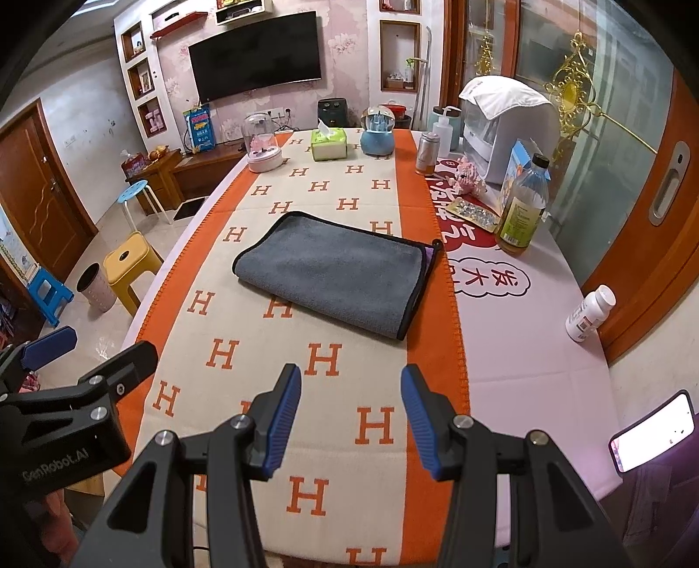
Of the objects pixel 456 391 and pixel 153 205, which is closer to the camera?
pixel 456 391

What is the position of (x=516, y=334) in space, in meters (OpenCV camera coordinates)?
(0.250, 0.052, 0.348)

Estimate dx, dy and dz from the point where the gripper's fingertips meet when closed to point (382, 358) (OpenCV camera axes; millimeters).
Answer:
(39, 38, 210)

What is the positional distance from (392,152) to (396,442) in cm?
75.6

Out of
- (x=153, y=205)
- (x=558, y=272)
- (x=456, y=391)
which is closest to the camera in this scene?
(x=456, y=391)

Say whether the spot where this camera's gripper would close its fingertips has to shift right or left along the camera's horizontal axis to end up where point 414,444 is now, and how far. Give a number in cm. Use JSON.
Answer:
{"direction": "right", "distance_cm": 7.2}

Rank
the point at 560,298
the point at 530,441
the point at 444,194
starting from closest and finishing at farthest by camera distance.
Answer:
the point at 530,441 → the point at 560,298 → the point at 444,194

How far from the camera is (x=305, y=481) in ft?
0.815

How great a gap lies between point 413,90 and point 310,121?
90.2 centimetres

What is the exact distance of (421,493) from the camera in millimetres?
234

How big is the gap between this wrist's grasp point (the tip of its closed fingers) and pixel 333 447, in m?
0.197

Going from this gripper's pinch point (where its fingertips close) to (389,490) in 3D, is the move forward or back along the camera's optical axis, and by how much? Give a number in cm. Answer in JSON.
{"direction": "forward", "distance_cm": 11.1}

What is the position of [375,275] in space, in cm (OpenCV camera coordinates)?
(3.7, -3.7, 40.5)

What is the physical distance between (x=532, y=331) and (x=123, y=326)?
201.5cm

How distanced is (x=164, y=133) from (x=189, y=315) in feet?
8.630

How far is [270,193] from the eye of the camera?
1.955 feet

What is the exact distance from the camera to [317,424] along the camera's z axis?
0.952 ft

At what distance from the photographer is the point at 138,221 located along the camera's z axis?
6.618 ft

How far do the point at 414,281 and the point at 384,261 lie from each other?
61mm

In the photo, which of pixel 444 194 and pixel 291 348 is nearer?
pixel 291 348

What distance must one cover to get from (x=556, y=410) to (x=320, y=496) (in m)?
0.332

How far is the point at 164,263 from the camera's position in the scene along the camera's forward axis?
47.5cm

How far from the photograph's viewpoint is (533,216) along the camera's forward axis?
0.369 meters

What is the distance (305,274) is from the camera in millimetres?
407

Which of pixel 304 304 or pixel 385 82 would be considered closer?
pixel 304 304

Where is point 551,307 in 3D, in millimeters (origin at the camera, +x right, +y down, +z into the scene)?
(353, 13, 373)

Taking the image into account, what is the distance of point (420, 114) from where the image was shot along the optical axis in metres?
1.630
